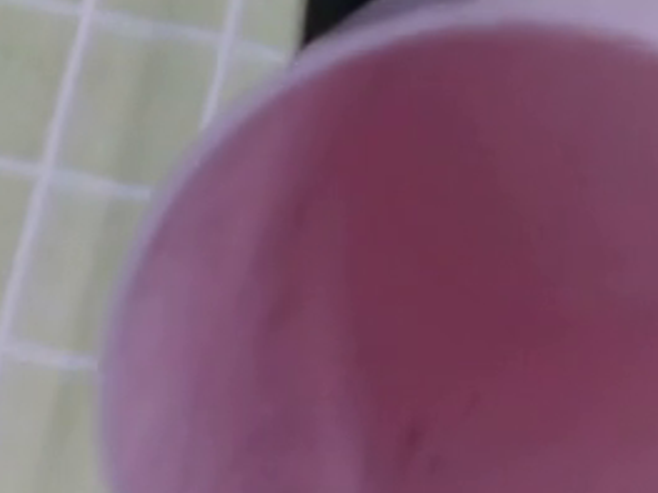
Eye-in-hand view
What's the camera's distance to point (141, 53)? Roughly 41.3 cm.
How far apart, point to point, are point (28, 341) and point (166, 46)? Roughly 9.1 cm.
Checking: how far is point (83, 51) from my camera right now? Roughly 40.9 cm.
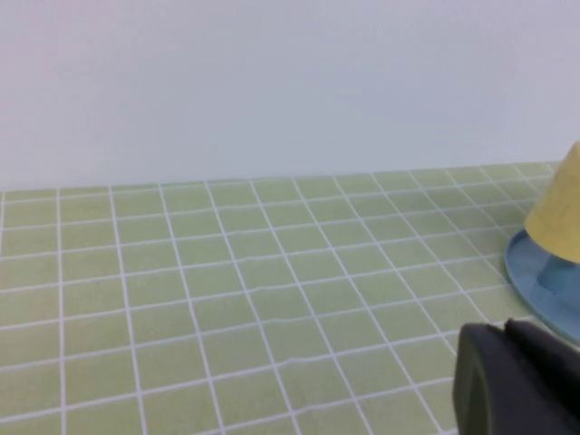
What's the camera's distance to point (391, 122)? Roughly 58.3 cm.
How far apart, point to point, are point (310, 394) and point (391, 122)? Roughly 32.0 cm.
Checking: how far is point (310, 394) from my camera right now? Roughly 37.6 cm.
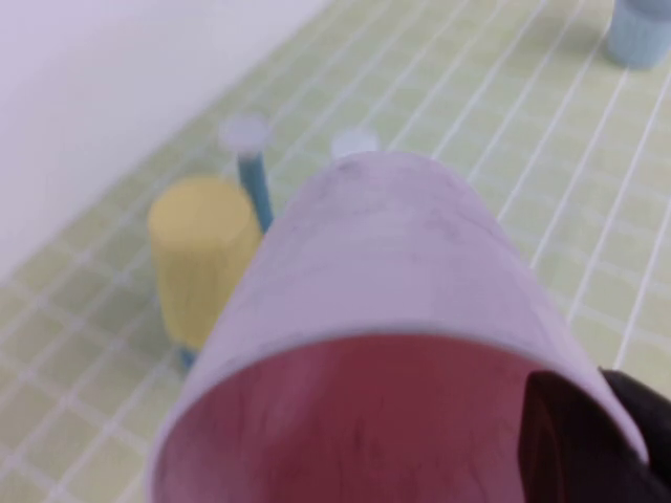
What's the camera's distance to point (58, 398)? Roughly 42.7 cm.
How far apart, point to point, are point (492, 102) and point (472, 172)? Roughly 11.2 cm.
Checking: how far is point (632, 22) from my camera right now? Roughly 63.4 cm.
